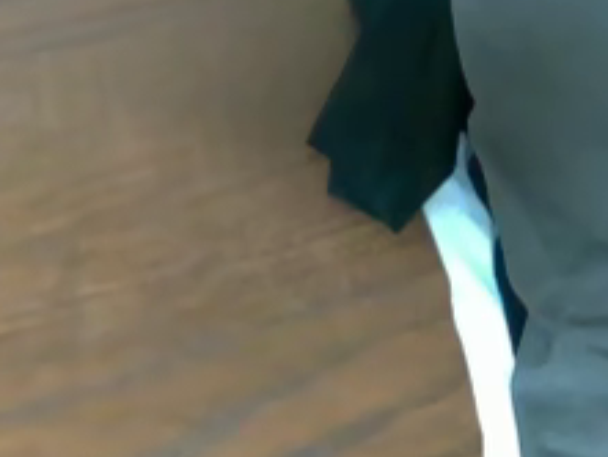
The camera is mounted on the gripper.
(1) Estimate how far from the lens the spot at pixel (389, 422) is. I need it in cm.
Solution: 30.1
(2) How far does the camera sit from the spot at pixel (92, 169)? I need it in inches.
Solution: 13.3
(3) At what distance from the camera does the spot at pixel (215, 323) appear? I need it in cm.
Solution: 31.6
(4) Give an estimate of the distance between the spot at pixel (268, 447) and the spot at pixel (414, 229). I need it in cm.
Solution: 9.1
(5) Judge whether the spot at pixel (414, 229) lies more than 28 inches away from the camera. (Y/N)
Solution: N
